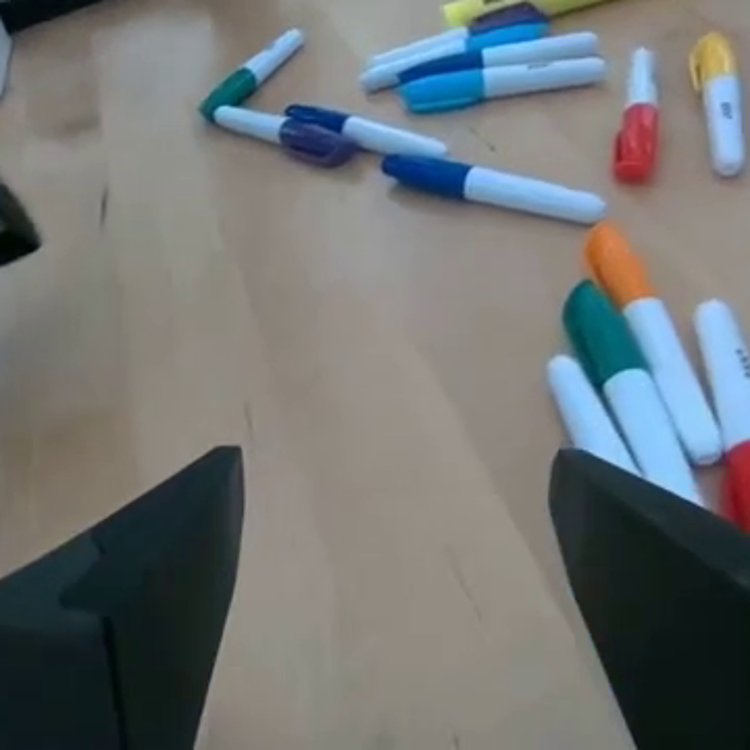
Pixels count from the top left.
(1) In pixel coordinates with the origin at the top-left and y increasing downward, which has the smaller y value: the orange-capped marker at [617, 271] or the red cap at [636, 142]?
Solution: the red cap
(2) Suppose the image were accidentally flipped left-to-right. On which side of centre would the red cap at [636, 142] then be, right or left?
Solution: left
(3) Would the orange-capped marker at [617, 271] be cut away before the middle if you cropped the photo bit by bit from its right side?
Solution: yes
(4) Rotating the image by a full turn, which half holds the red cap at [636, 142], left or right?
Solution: right
